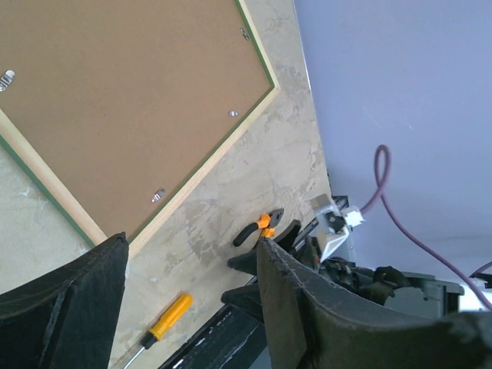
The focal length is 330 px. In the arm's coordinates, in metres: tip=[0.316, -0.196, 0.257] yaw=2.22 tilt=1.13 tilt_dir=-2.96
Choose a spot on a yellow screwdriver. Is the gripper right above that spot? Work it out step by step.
Yellow screwdriver: at (179, 307)
Where the gripper would land: (30, 229)
Offset right in the picture: about 0.185 m
Offset up in the picture: about -0.104 m
Picture right, in the arm's axes = (cos(yaw), sin(yaw)) = (cos(2.22), sin(2.22)) = (-0.605, 0.797)
Picture up, in the arm's axes = (-sin(yaw), cos(yaw)) = (-0.797, -0.605)
Move = offset right * picture right + offset up * picture up = 0.185 * (-0.605, 0.797) + (-0.104) * (-0.797, -0.605) = (-0.029, 0.210) m
Target = tip + move = (0.316, -0.196) + (-0.029, 0.210) = (0.287, 0.014) m
Distance to move = sqrt((-0.029)^2 + 0.210^2) = 0.212 m
Lined up (within 0.02 m)? 0.212 >= 0.02, so no
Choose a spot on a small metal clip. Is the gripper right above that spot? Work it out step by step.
Small metal clip: at (7, 78)
Where the gripper would land: (30, 229)
Offset right in the picture: about -0.030 m
Offset up in the picture: about 0.141 m
Picture right, in the arm's axes = (cos(yaw), sin(yaw)) = (cos(2.22), sin(2.22)) = (-0.605, 0.797)
Picture up, in the arm's axes = (-sin(yaw), cos(yaw)) = (-0.797, -0.605)
Move = offset right * picture right + offset up * picture up = -0.030 * (-0.605, 0.797) + 0.141 * (-0.797, -0.605) = (-0.094, -0.109) m
Target = tip + move = (0.316, -0.196) + (-0.094, -0.109) = (0.222, -0.305) m
Distance to move = sqrt((-0.094)^2 + (-0.109)^2) = 0.144 m
Lined up (within 0.02 m)? 0.144 >= 0.02, so no
